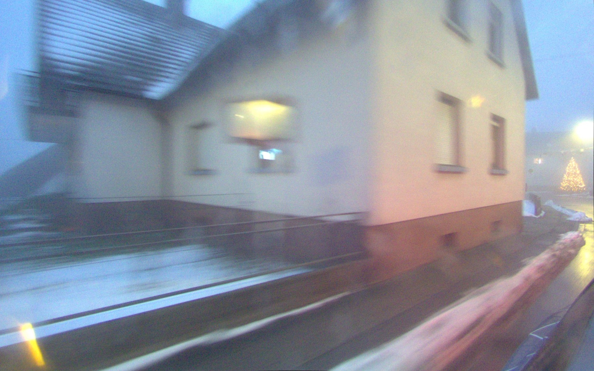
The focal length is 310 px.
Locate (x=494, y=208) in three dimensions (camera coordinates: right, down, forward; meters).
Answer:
(4.94, 0.61, 7.51)

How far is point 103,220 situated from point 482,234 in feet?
34.5

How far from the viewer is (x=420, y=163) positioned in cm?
514

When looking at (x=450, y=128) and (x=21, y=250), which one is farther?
(x=21, y=250)

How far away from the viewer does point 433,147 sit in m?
5.41

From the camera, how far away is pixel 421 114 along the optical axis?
16.8 feet

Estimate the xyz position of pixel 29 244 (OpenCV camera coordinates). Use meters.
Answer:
(-7.43, 1.69, 8.66)

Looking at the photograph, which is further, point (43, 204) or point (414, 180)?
point (43, 204)

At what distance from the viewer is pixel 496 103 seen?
24.5ft

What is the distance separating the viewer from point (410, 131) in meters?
4.90

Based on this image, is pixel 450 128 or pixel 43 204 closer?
pixel 450 128

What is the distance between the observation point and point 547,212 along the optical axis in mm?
16972

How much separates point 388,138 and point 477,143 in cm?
349

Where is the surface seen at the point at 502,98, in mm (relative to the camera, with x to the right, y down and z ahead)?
(5340, -2037, 7815)

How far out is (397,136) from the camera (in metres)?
4.68

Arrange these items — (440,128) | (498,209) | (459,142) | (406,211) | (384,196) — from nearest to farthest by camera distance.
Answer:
1. (384,196)
2. (406,211)
3. (440,128)
4. (459,142)
5. (498,209)

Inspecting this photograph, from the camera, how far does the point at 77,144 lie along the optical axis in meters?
9.10

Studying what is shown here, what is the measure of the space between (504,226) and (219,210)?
7460 millimetres

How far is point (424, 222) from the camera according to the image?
17.2 feet

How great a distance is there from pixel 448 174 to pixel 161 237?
7665mm

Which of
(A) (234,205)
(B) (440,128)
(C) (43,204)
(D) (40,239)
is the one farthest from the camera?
(C) (43,204)

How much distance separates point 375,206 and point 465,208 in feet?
10.1

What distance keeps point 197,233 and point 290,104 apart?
20.8 feet
